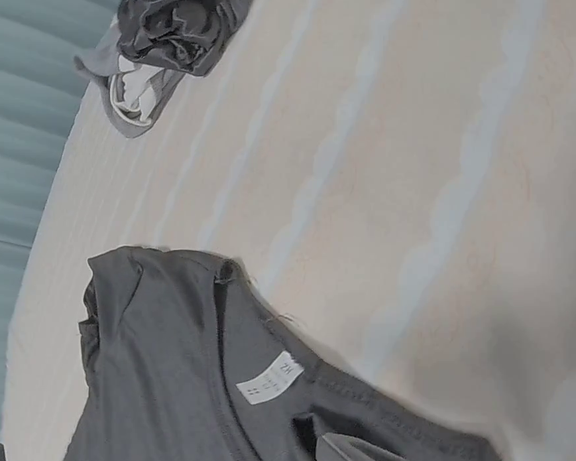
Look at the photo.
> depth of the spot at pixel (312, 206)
Somewhere near 197 mm.
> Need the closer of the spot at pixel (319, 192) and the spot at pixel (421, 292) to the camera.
That would be the spot at pixel (421, 292).
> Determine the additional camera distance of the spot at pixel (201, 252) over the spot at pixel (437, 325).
The spot at pixel (201, 252) is farther by 114 mm.
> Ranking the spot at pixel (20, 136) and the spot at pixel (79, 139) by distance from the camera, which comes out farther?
That would be the spot at pixel (20, 136).
